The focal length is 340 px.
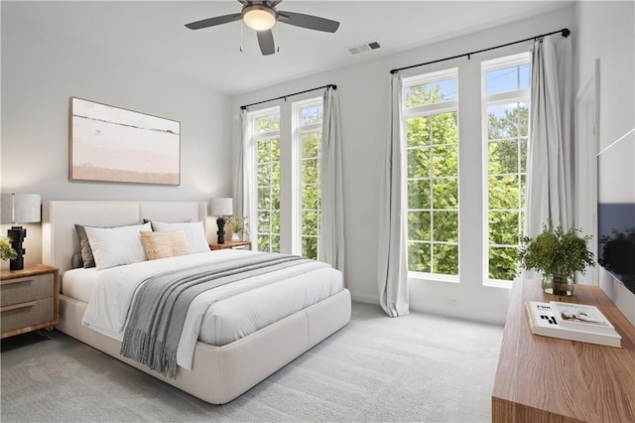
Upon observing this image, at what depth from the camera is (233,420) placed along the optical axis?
6.46 feet

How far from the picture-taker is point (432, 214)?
394 centimetres

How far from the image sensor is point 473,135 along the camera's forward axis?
142 inches

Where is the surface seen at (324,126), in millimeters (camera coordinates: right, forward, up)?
(98, 4488, 1119)

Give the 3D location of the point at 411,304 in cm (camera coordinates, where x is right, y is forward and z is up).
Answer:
(109, 397, -108)

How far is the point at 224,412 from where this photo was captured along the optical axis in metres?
2.05

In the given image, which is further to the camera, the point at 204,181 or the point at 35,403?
the point at 204,181

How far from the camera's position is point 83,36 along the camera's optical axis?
3604 millimetres

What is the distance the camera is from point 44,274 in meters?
3.05

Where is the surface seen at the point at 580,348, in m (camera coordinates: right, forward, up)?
(0.98, 1.27, -0.51)

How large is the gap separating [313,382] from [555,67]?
342cm

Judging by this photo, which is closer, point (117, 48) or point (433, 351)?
point (433, 351)

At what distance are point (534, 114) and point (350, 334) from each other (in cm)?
268

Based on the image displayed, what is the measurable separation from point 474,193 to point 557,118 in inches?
38.2

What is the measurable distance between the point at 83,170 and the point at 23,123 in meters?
0.66

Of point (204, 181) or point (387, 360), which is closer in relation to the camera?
point (387, 360)

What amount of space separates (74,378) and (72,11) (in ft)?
10.4

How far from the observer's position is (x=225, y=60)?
166 inches

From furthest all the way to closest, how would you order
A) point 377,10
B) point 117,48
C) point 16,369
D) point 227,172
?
point 227,172 > point 117,48 > point 377,10 > point 16,369

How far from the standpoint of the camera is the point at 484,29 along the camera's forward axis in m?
3.52

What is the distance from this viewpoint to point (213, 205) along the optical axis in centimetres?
500

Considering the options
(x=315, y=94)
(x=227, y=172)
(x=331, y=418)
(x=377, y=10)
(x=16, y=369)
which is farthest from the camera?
(x=227, y=172)

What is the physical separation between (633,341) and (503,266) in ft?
7.79
